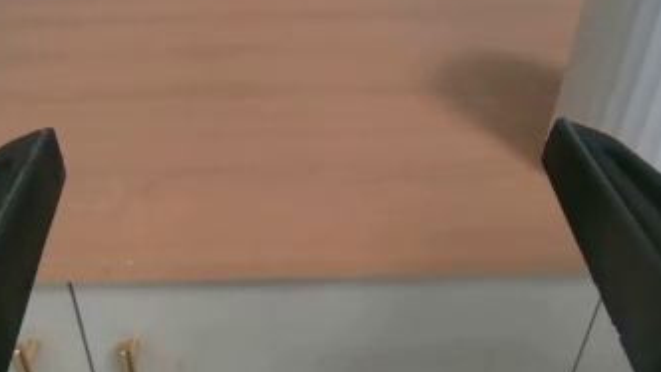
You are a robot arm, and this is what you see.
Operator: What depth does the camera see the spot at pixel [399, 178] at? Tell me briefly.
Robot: From the lens, the spot at pixel [399, 178] is about 53.0 centimetres away.
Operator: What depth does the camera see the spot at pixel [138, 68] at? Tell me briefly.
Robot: From the lens, the spot at pixel [138, 68] is about 68.5 centimetres away.
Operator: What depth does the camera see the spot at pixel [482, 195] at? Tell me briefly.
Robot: From the lens, the spot at pixel [482, 195] is about 51.7 centimetres away.
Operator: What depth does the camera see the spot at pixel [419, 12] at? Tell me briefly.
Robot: From the lens, the spot at pixel [419, 12] is about 86.1 centimetres away.
